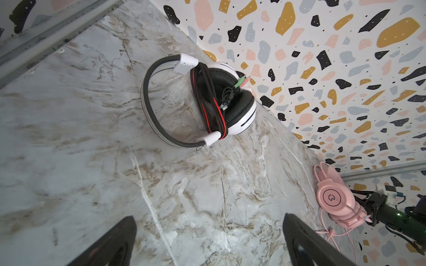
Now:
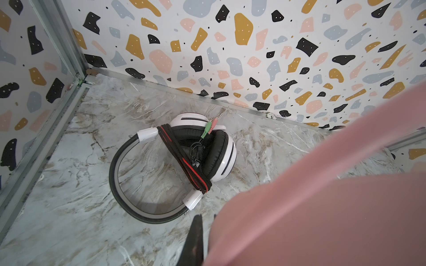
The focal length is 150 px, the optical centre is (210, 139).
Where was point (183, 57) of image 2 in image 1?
[225, 20]
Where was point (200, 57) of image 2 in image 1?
[239, 28]
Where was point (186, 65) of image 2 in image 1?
[224, 29]
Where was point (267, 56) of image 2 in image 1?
[292, 55]
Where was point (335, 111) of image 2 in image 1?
[318, 130]
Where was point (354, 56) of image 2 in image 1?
[350, 85]
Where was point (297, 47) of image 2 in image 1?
[317, 57]
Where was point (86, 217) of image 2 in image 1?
[102, 111]
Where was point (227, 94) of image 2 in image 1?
[245, 77]
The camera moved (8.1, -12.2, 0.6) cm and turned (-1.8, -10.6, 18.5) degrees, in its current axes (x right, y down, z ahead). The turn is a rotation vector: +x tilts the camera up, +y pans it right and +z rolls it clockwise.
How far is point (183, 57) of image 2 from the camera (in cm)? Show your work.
Same point in image 1: (225, 20)
Lens distortion: small, but non-square pixels can throw off triangulation
Estimated depth: about 37.4 cm
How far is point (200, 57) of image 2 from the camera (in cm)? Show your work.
Same point in image 1: (239, 28)
Lens distortion: small, but non-square pixels can throw off triangulation
Estimated depth: about 37.5 cm
